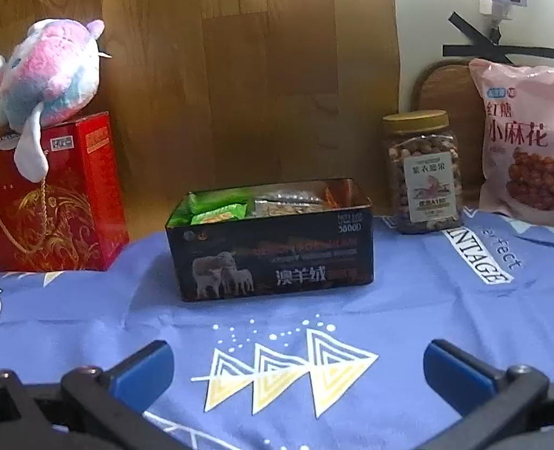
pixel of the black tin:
271,253
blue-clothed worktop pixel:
401,310
